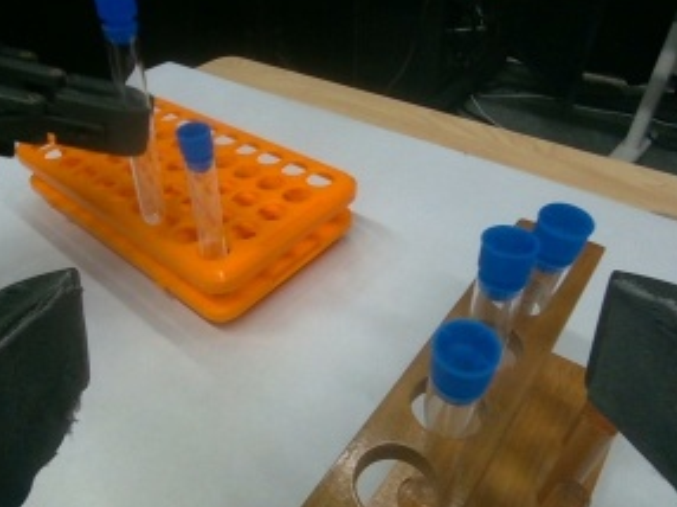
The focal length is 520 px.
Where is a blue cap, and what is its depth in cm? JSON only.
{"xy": [467, 347], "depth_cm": 12.5}
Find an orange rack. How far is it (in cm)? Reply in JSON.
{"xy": [285, 195], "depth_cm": 31.8}
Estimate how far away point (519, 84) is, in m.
1.925
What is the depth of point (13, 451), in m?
0.068
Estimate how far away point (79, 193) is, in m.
0.338
